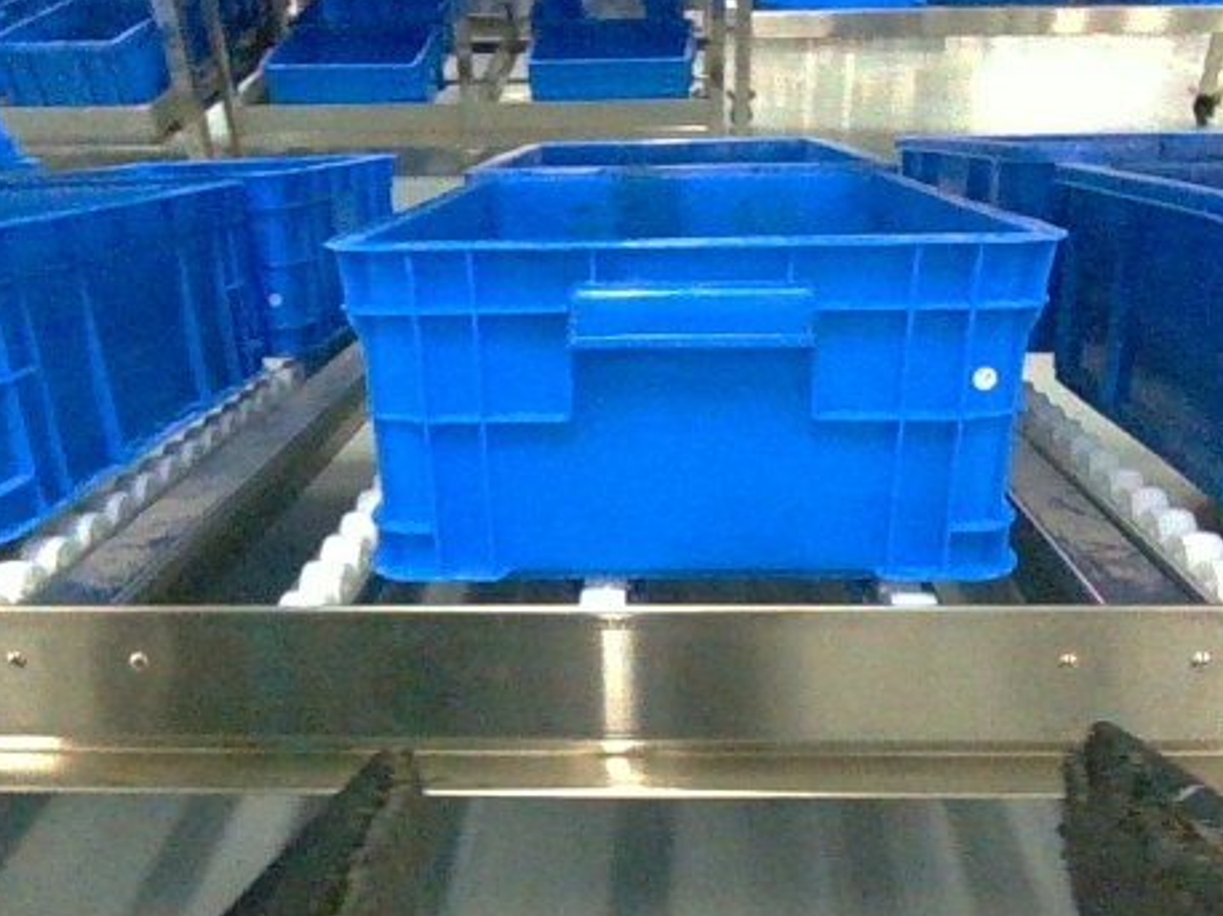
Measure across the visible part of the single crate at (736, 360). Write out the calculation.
Actual size ≈ 29.1 cm
Endpoints: (367, 360), (1024, 360)
Apparent size = 1024 - 367 = 657 px
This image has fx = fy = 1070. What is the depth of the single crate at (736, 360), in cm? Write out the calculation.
Depth = focal length * actual size / apparent size = 1070 * 29.1 / 657 = 47.4 cm
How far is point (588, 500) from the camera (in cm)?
49.9
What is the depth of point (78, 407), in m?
0.638
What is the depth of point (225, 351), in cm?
85.5
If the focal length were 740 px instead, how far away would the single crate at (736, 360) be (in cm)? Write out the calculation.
Depth = focal length * actual size / apparent size = 740 * 29.1 / 657 = 32.8 cm
